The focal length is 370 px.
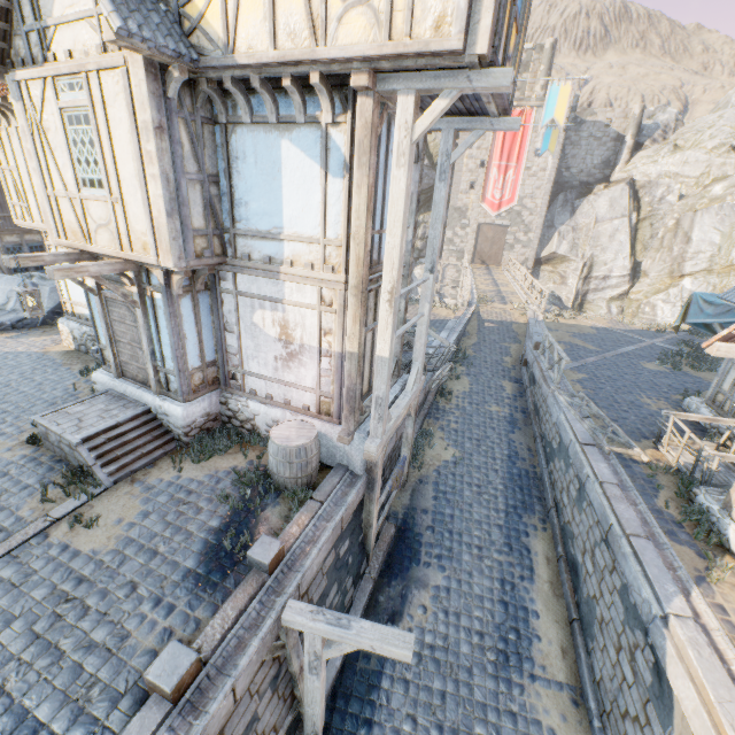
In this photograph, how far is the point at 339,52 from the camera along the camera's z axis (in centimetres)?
473

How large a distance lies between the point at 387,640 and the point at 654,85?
86290mm

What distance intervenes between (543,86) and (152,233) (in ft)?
141

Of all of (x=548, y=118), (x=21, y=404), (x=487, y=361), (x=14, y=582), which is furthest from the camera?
(x=487, y=361)

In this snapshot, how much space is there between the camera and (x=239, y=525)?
6.43m

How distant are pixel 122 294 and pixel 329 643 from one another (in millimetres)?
7028

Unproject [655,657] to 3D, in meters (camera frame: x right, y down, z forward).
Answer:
(4.30, 4.34, 5.50)

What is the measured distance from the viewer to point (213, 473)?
298 inches

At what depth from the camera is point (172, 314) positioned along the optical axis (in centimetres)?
729

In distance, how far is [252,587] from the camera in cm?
527

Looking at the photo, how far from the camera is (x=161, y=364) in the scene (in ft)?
26.2

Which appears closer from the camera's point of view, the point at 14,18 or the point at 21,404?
the point at 14,18

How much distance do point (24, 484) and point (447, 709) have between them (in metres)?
9.00

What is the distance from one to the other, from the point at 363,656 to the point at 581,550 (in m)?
5.30

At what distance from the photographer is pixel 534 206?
35.0m

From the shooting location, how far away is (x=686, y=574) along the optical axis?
6.03 m

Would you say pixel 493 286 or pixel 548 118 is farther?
pixel 493 286

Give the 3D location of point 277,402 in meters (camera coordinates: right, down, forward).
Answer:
(-2.01, 0.78, 8.21)

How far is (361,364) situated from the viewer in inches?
277

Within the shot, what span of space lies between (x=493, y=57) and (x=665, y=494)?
347 inches

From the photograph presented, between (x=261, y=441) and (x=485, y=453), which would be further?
(x=485, y=453)

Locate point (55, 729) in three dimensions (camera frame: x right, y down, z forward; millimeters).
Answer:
(-3303, 3838, 3893)

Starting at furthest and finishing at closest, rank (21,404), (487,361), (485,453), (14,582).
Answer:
(487,361), (485,453), (21,404), (14,582)
